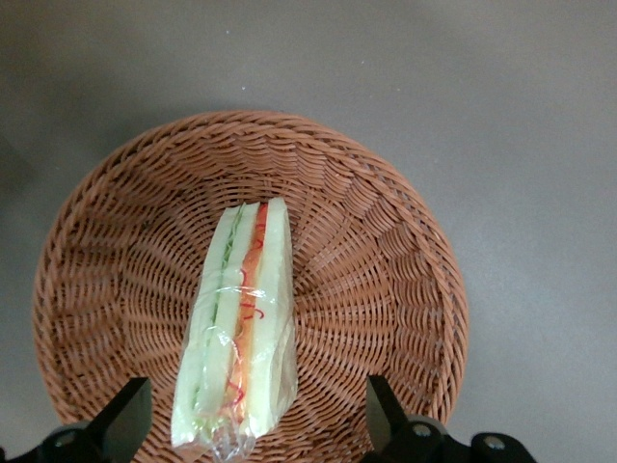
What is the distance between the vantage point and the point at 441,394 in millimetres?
236

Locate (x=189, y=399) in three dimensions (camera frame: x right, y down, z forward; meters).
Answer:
(-0.059, 0.079, 0.179)

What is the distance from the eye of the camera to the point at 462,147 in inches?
10.89

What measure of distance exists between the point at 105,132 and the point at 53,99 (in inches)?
1.89

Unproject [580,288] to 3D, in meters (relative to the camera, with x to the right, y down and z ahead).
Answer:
(0.205, 0.040, 0.282)

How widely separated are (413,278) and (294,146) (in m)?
0.118

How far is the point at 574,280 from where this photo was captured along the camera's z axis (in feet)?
0.926

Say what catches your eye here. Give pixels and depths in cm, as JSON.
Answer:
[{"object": "round wicker basket", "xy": [385, 281], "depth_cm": 27.7}, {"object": "plastic-wrapped sandwich", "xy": [241, 334], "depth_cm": 19.5}]

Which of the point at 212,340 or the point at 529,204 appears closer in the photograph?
the point at 212,340

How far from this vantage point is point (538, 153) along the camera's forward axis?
0.274m

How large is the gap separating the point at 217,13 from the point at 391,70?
137 mm

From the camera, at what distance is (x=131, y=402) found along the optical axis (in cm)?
12.7

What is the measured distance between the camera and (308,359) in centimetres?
28.5

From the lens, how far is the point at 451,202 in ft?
0.922

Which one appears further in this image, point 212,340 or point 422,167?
point 422,167

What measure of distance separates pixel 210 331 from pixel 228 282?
0.030 meters

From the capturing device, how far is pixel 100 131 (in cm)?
29.1
